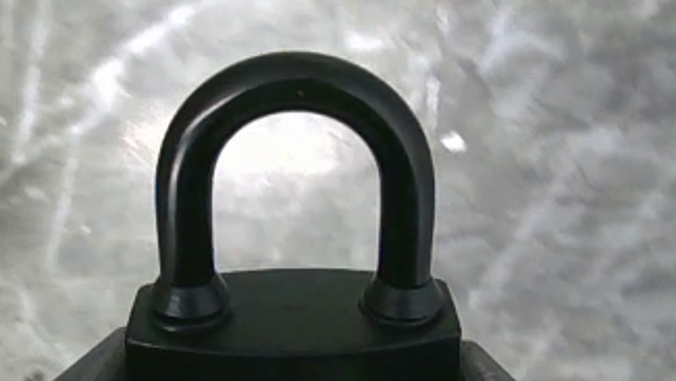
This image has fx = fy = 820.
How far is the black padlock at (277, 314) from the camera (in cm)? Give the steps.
True size ≈ 5.4 cm
Endpoints: (132, 314), (456, 314)
Apparent size = 456 - 132 = 324 px
Depth = focal length · true size / apparent size = 820 · 5.4 / 324 = 13.7 cm
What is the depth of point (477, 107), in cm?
26.1
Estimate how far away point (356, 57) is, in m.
0.26
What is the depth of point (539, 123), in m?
0.26
